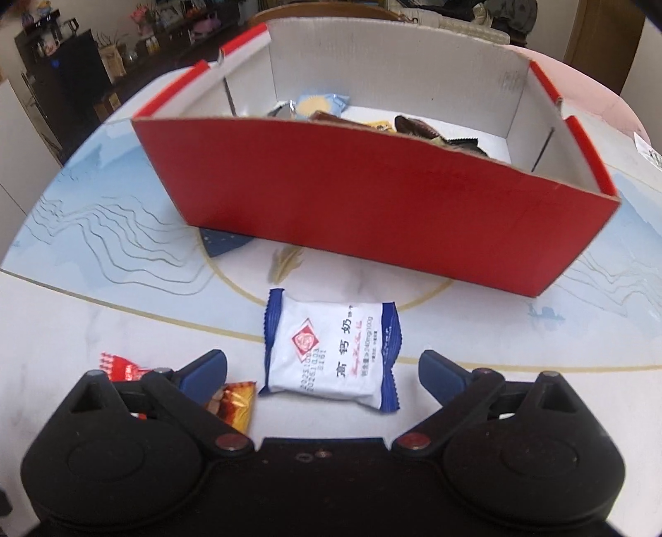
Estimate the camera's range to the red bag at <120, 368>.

158 mm

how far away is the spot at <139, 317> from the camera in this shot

198 mm

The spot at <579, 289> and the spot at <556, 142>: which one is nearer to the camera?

The spot at <556, 142>

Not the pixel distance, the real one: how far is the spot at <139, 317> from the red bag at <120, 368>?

49 mm

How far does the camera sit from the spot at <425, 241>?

172 mm

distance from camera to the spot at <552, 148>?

168 mm

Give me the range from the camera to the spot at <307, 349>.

164 mm

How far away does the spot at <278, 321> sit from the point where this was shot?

174 mm

